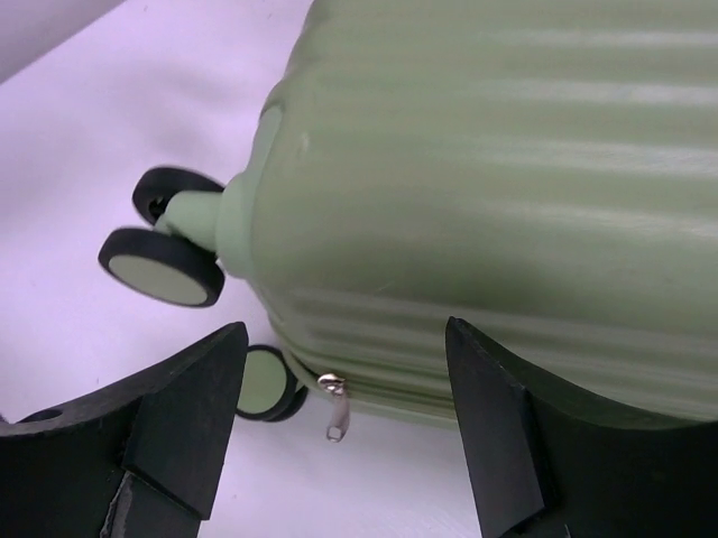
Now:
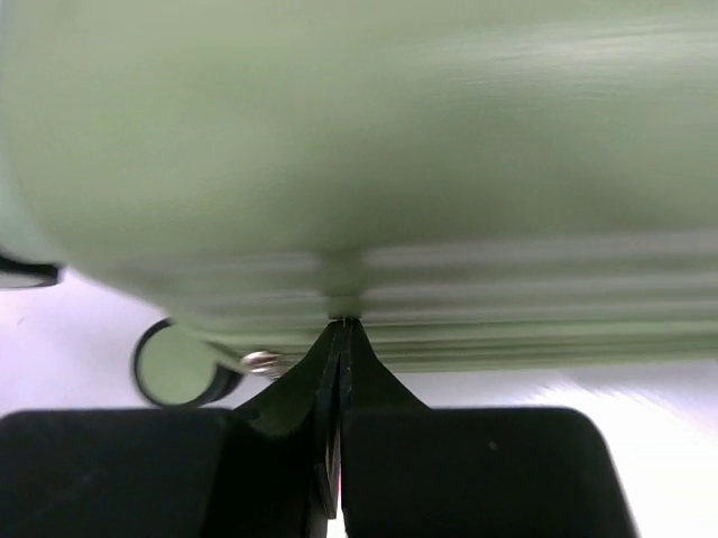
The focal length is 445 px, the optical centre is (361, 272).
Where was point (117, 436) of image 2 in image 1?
on the gripper
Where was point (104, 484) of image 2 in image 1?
on the gripper
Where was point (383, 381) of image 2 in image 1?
on the gripper
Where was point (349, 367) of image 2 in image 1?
on the gripper
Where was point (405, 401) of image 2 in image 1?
on the gripper
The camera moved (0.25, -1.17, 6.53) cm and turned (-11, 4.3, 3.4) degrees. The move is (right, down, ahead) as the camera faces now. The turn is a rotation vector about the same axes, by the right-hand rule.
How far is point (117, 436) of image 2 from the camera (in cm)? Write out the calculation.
Same point in image 1: it moves with the camera, so can't triangulate
Depth ≈ 3.3 cm
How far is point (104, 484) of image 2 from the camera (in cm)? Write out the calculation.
Same point in image 1: it moves with the camera, so can't triangulate
Depth ≈ 3.0 cm
